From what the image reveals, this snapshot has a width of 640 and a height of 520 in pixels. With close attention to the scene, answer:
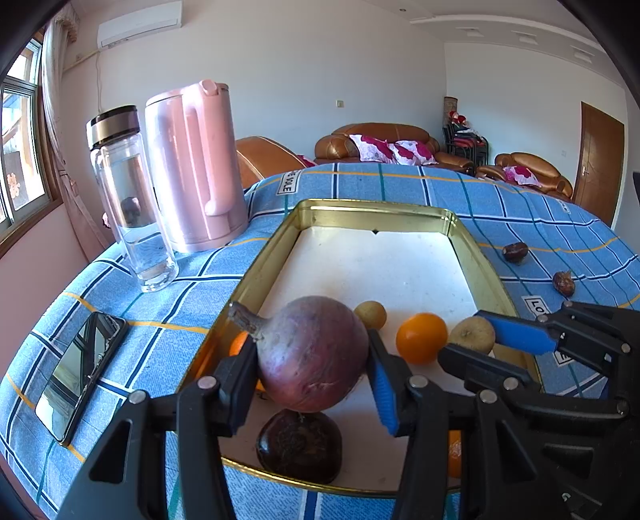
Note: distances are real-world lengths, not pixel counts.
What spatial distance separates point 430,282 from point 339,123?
287.9cm

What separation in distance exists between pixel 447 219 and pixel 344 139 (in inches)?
95.65

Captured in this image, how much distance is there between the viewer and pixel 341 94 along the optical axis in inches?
90.18

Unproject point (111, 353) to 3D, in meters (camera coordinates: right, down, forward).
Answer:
(-0.195, 0.077, 0.167)

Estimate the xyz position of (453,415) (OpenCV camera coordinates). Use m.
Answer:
(0.046, 0.046, 0.060)

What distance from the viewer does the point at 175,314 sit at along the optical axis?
0.694 ft

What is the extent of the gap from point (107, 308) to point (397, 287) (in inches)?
13.09

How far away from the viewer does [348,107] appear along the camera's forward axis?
2420mm

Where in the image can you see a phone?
[80, 372]

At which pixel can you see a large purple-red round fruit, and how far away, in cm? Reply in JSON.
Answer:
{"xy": [315, 352], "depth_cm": 8.4}

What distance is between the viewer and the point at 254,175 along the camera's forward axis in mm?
1136

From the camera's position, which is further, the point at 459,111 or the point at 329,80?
the point at 459,111

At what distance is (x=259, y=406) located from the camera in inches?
5.38

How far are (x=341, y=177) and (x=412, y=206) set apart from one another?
0.15 meters

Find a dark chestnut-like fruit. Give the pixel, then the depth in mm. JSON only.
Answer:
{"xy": [299, 445], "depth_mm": 93}

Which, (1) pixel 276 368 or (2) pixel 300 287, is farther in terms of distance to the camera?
(2) pixel 300 287

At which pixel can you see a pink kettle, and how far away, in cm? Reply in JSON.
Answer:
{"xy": [194, 168], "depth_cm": 25.3}

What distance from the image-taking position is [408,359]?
14.6 centimetres

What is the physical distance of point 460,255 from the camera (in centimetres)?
23.5

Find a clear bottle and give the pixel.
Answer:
[128, 199]

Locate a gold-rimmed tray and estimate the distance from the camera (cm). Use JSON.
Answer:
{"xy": [256, 275], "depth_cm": 19.4}

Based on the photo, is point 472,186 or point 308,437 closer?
point 308,437

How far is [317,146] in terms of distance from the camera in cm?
244.7
